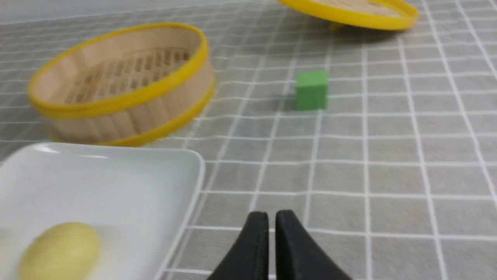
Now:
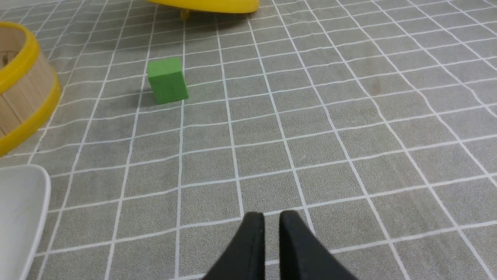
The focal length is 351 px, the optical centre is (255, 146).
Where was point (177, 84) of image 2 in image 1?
[318, 95]
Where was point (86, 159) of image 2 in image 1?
[229, 151]
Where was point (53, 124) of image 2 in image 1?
[205, 116]
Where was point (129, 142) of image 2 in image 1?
[268, 142]
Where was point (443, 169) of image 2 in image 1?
out of view
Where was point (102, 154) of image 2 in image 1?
[244, 149]
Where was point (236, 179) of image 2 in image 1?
[365, 194]
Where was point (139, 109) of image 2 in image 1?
[280, 112]
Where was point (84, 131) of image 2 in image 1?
[231, 126]
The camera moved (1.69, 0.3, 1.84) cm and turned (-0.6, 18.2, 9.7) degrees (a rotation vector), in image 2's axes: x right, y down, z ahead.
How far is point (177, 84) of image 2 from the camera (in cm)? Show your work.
Match in image 1: (318, 95)
Lens distortion: small
With the camera's turn undone = (318, 95) rotated by (0.6, -18.2, -9.7) degrees = (196, 91)
Parallax in x = 196 - 177 = 19 px
Pixels from centre = 196 - 255 = -59 px
Depth = (focal length * move right - pixels from centre * move ahead) / parallax = (351 * 1.69 - (-59) * 1.84) / 19 = (593.19 - (-108.56)) / 19 = 701.75 / 19 = 36.9 cm
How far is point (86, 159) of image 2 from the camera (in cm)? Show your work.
Match in image 1: (229, 151)
Lens distortion: small
With the camera's turn undone = (229, 151) rotated by (0.6, -18.2, -9.7) degrees = (112, 162)
Parallax in x = 112 - 86 = 26 px
Pixels from centre = 112 - 255 = -143 px
Depth = (focal length * move right - pixels from centre * move ahead) / parallax = (351 * 1.69 - (-143) * 1.84) / 26 = (593.19 - (-263.12)) / 26 = 856.31 / 26 = 32.9 cm
